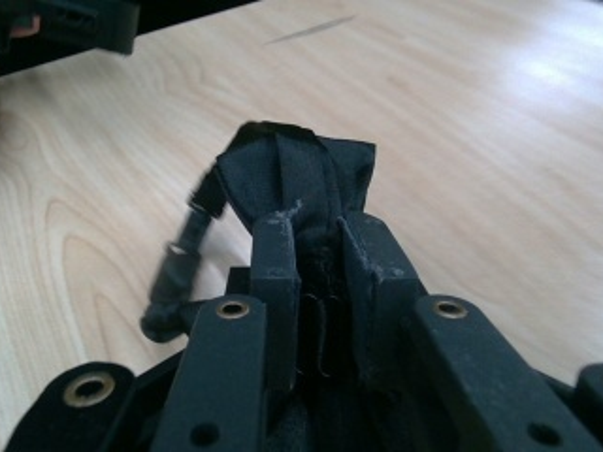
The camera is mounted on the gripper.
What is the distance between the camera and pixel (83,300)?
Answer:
16.3 centimeters
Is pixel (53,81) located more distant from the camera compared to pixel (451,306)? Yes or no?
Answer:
yes
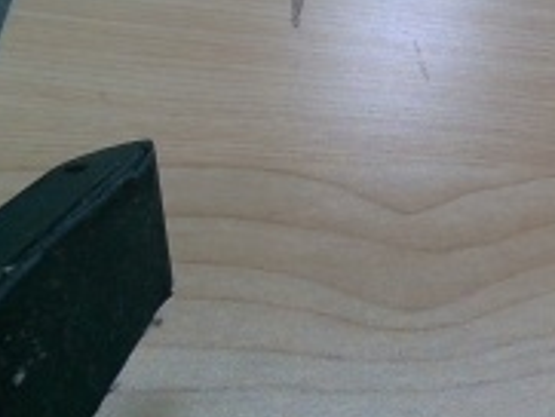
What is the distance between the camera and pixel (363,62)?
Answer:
17.8 centimeters
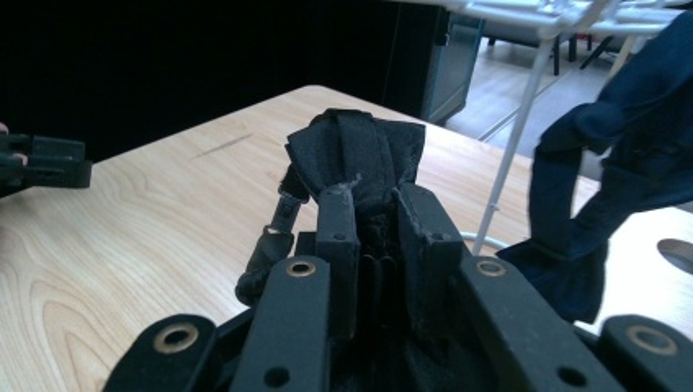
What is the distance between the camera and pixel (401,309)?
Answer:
8.9 centimeters
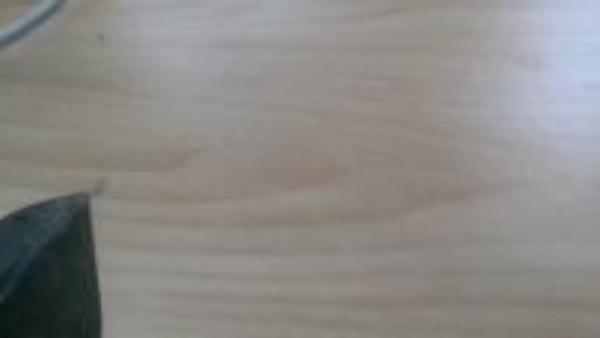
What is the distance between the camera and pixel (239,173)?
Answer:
21.7 centimeters
